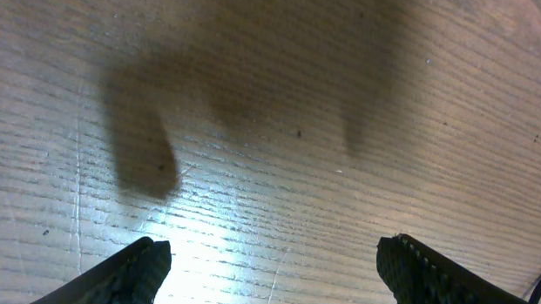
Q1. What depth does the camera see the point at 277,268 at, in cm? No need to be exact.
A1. Roughly 14 centimeters from the viewpoint.

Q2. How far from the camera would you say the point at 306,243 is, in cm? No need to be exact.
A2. The depth is 13 centimeters.

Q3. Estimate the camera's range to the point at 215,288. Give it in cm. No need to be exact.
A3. It's about 13 centimeters away.

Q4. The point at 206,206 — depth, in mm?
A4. Somewhere near 118 millimeters.

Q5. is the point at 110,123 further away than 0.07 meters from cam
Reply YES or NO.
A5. YES

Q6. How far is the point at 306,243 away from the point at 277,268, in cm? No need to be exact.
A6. Around 2 centimeters, point to point.

